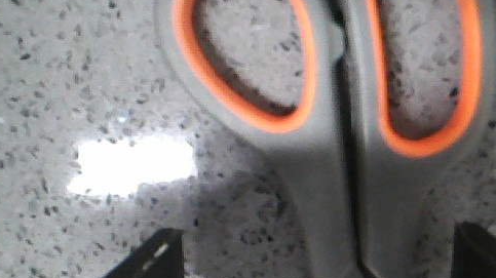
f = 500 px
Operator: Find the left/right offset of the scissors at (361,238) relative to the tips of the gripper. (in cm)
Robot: right 1.0 cm
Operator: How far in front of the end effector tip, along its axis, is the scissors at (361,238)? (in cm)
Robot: 0.8 cm
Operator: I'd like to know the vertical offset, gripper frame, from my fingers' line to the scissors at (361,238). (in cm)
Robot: up 0.1 cm
